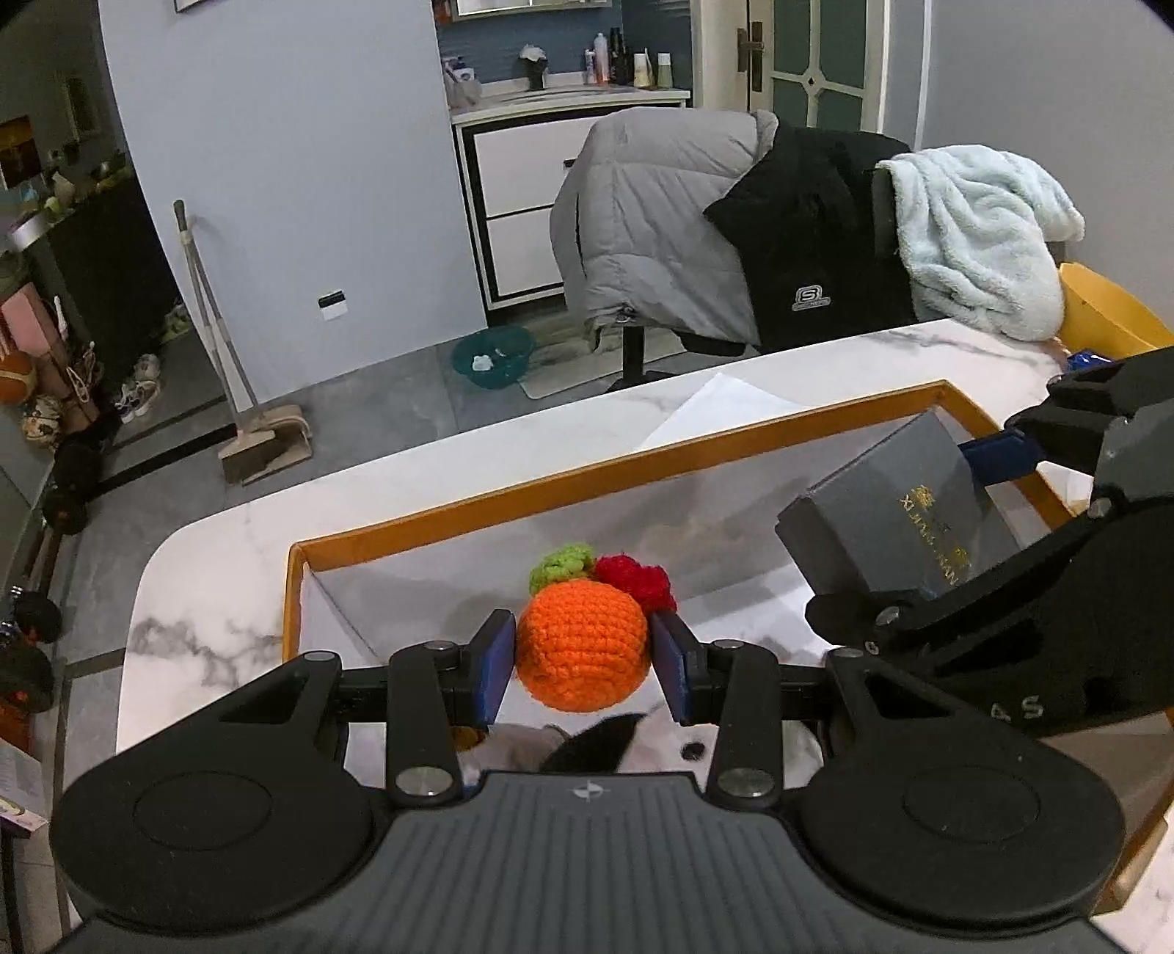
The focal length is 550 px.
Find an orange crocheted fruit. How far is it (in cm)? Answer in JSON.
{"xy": [580, 654], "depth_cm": 12.0}
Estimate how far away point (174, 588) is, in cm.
28.5
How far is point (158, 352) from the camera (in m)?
2.045
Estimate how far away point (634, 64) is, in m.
1.403
